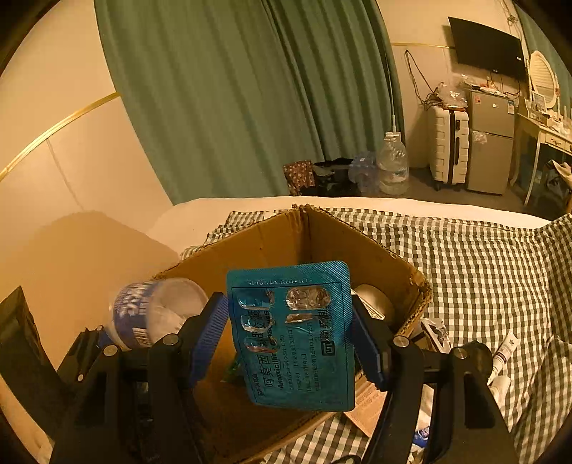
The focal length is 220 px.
depth of the spot at pixel <253, 73> relative to the jar located at <157, 311>, how much more 103.4 centimeters
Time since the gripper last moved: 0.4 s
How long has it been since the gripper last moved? It has been 0.4 seconds since the gripper last moved.
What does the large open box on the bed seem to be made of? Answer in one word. Cardboard
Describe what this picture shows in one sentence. A gripper holds a teal packet over an open cardboard box on a bed with a black and white checked cover, with a green curtain, a suitcase and a small fridge in the background.
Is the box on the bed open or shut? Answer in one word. Open
